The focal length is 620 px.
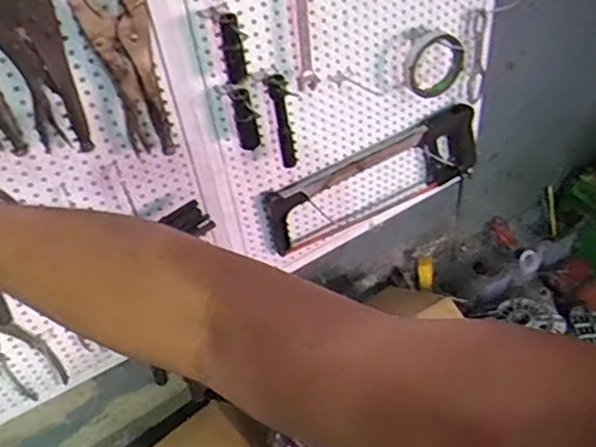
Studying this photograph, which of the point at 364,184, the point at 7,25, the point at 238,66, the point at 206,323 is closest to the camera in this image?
the point at 206,323

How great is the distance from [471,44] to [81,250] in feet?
2.436

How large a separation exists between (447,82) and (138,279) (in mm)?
721

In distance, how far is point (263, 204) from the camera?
92.4 cm

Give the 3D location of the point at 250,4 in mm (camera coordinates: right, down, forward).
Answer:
(-56, -254, 721)

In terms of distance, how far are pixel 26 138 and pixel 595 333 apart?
107.5cm

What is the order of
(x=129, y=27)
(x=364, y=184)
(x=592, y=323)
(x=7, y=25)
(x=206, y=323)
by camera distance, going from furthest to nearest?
(x=592, y=323)
(x=364, y=184)
(x=129, y=27)
(x=7, y=25)
(x=206, y=323)

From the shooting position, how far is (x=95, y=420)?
1085 mm

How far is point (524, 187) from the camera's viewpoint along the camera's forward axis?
4.413ft

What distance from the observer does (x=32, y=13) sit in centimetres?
55.5

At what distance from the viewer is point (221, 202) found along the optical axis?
35.00 inches

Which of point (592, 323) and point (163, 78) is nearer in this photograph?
point (163, 78)

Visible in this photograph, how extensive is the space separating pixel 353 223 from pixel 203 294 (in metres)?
0.701

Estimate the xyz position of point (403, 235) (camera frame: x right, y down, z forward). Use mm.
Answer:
(217, 24, 1277)

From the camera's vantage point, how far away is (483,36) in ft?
3.105

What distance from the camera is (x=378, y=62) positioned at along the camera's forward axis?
889 mm

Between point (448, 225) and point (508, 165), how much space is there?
0.175 m

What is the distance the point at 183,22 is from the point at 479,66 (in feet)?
1.717

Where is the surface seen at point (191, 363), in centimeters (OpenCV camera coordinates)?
(-7.2, 9.4, 41.7)

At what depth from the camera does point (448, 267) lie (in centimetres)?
136.0

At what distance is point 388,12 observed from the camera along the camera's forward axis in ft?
2.747

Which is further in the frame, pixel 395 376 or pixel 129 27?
pixel 129 27

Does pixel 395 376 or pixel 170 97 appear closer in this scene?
pixel 395 376
